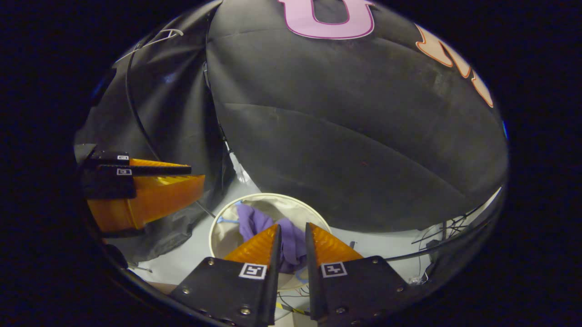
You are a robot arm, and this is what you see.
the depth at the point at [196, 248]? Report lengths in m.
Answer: 0.408m, roughly.
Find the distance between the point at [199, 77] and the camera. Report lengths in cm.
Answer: I'd say 29.2cm.
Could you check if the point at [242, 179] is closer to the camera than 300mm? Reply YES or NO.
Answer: NO
